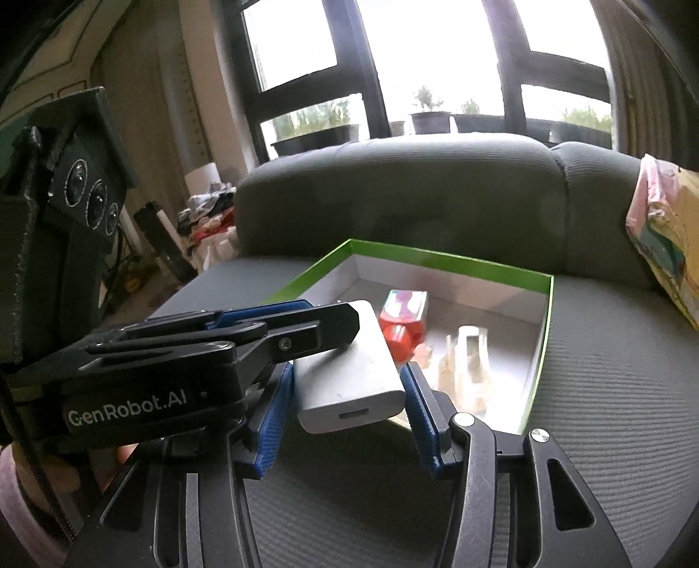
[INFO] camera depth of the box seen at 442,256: 29.8 centimeters
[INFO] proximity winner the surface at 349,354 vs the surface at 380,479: the surface at 349,354
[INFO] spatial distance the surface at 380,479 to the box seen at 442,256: 24.1 centimeters
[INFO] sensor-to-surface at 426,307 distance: 28.7 centimeters
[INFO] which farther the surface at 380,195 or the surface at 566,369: the surface at 380,195
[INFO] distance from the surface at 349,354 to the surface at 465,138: 51.4 centimeters
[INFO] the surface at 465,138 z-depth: 42.1 centimeters
